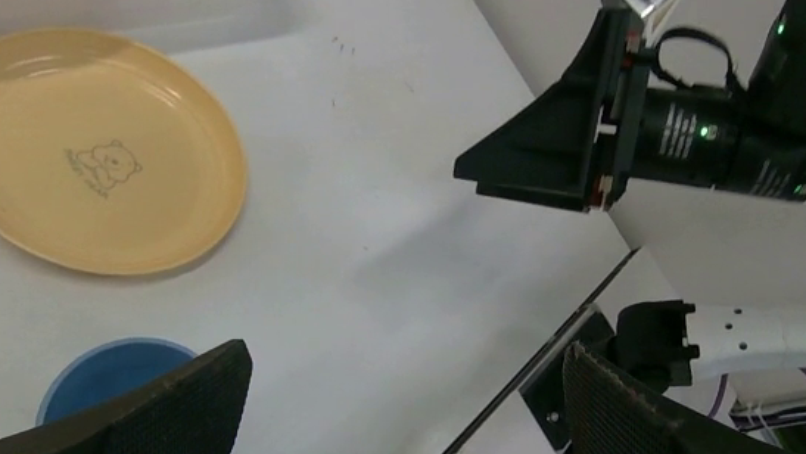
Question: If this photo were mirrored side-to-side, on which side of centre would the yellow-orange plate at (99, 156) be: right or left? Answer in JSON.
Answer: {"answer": "right"}

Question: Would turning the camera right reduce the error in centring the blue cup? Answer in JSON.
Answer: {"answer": "no"}

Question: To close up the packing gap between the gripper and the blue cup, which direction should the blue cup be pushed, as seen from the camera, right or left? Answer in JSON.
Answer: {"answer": "right"}

